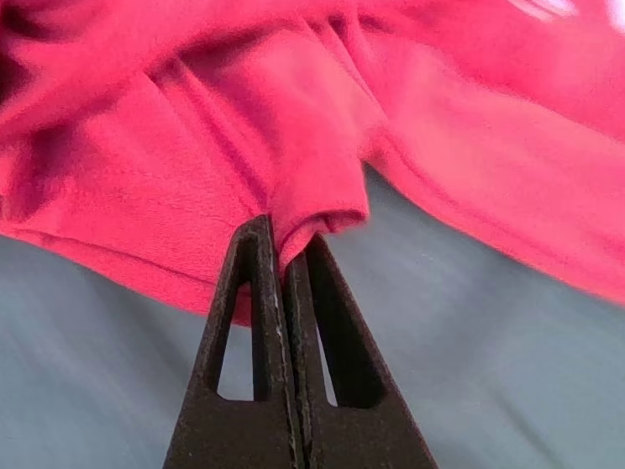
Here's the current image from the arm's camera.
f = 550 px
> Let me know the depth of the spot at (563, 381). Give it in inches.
The camera sees the spot at (563, 381) at a depth of 9.5 in.
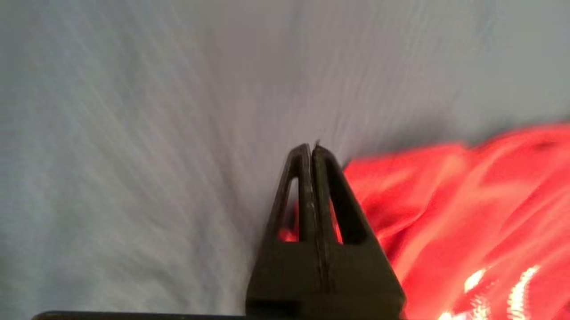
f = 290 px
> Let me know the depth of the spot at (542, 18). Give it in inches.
The camera sees the spot at (542, 18) at a depth of 8.1 in.
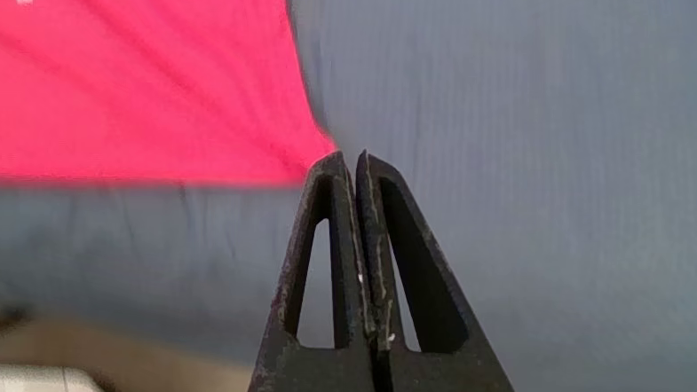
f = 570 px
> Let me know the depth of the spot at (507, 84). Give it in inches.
The camera sees the spot at (507, 84) at a depth of 16.1 in.
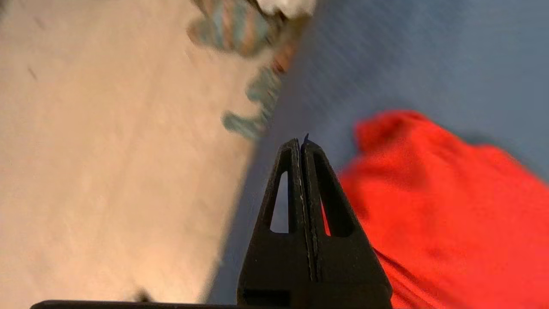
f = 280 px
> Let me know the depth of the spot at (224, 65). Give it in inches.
The camera sees the spot at (224, 65) at a depth of 32.3 in.
